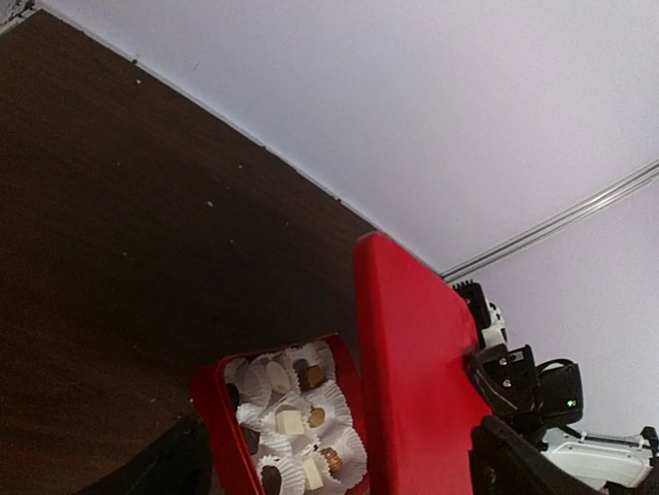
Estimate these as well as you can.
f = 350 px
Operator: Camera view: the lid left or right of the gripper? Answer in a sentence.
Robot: That's right.
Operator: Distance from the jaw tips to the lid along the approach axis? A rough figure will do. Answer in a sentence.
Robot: That'd be 2in.
